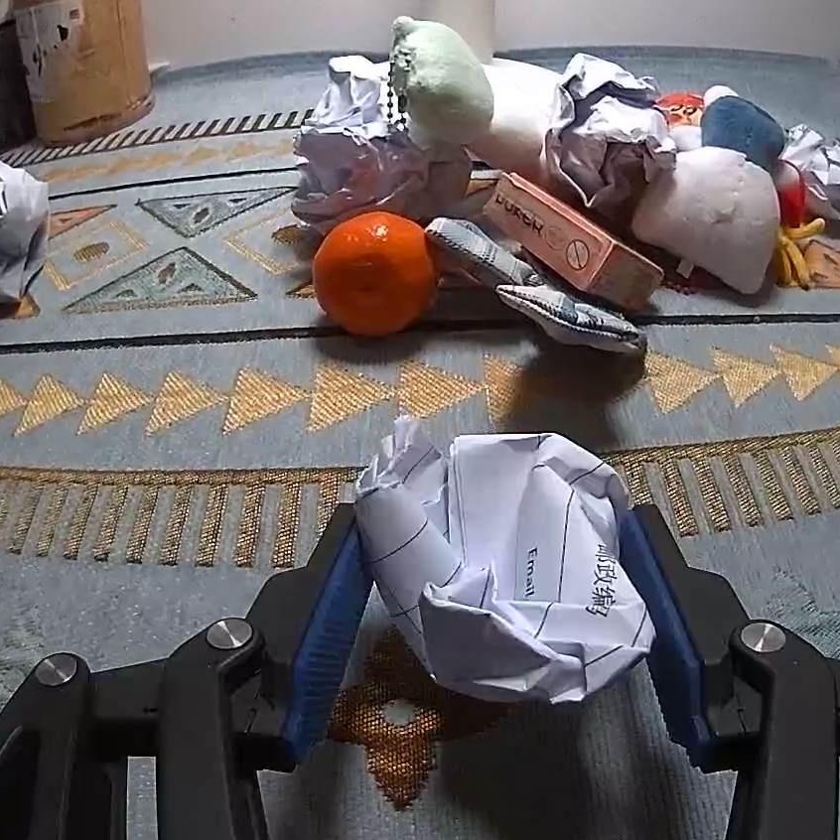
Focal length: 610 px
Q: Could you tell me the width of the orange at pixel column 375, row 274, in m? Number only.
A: 0.038
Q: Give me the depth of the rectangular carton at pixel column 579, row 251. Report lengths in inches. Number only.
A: 7.5
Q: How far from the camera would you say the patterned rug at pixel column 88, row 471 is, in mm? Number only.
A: 152
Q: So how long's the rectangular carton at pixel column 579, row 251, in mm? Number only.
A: 66
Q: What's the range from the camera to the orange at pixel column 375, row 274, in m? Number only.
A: 0.181
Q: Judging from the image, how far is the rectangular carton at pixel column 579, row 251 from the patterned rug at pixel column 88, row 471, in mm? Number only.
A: 167
